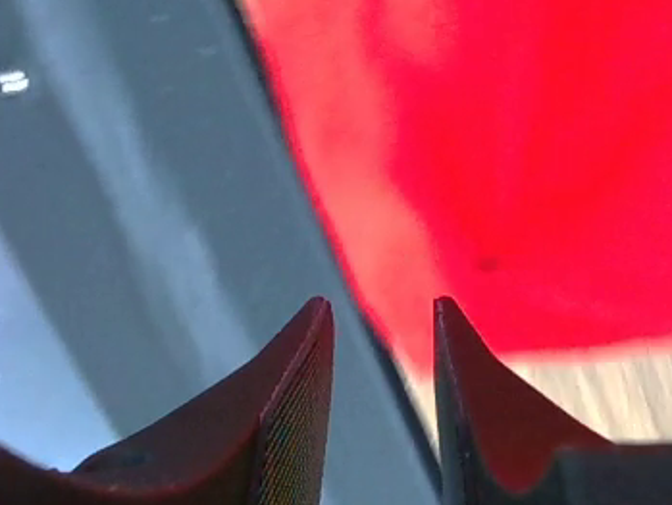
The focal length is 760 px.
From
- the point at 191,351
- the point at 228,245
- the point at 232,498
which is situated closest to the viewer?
the point at 232,498

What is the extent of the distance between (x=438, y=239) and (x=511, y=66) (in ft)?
0.16

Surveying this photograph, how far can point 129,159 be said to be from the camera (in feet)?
0.73

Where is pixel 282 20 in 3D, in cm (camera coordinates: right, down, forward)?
(-1.3, -5.5, 17.8)

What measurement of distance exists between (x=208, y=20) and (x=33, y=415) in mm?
201

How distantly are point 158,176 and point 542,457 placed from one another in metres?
0.17

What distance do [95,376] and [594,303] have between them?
18.7 cm

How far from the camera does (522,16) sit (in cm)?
15.1

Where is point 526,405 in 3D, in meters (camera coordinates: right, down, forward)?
(0.023, 0.018, 0.089)

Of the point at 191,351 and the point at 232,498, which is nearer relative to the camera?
the point at 232,498

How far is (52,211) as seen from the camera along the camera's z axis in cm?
25.1

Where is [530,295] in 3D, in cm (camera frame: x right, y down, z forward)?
(4.8, 1.1, 18.2)

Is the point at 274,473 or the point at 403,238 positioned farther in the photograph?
the point at 403,238

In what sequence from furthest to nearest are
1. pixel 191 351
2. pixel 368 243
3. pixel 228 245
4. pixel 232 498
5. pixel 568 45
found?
pixel 191 351 → pixel 228 245 → pixel 368 243 → pixel 568 45 → pixel 232 498

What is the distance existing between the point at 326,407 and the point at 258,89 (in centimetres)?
9.0

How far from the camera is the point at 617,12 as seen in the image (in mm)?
142

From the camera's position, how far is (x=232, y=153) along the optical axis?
0.20 meters

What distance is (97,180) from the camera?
235mm

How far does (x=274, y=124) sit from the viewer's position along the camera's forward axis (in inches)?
7.67

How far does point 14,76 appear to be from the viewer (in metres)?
0.23

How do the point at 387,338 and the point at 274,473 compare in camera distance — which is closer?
the point at 274,473

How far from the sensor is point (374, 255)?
0.20m

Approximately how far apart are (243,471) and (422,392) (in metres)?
0.14
